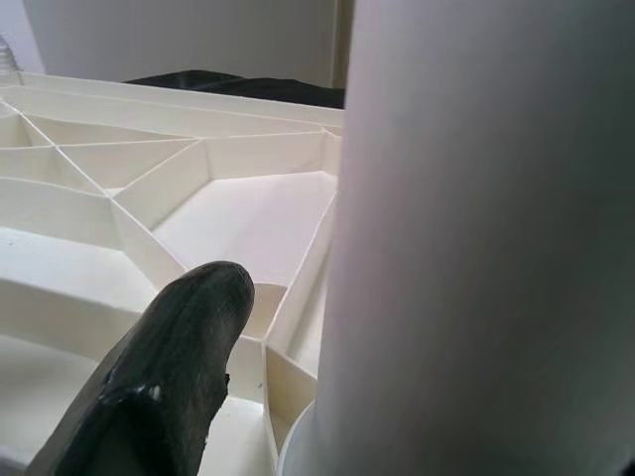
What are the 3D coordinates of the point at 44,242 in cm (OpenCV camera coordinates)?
(-15.5, 0.5, 22.7)

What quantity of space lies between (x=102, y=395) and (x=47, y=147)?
0.28 meters

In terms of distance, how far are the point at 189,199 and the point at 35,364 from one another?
14.8 centimetres

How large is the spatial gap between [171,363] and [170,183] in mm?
231

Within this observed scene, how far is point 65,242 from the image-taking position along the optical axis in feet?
0.75

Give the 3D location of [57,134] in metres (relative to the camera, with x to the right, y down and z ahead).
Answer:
(-0.213, -0.081, 0.328)

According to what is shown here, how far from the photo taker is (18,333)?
0.16 metres

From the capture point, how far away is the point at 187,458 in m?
0.06

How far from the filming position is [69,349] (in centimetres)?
15.8

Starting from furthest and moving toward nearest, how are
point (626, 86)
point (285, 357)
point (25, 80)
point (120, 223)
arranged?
point (25, 80) → point (120, 223) → point (285, 357) → point (626, 86)

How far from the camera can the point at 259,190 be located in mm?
300

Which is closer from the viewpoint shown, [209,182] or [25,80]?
[209,182]

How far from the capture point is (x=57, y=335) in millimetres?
157

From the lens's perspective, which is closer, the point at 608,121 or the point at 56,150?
the point at 608,121

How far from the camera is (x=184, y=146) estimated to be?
0.971ft

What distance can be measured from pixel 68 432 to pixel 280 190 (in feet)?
0.83

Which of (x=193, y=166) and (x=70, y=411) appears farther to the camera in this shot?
(x=193, y=166)

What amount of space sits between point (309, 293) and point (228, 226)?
0.09 metres

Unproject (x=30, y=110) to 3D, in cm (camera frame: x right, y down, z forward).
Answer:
(-28.6, -12.2, 39.9)

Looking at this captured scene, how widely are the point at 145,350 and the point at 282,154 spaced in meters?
0.27

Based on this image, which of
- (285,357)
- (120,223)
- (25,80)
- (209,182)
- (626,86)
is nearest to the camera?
(626,86)

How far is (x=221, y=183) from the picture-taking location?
30.5 centimetres

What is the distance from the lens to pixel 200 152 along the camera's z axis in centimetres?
30.5
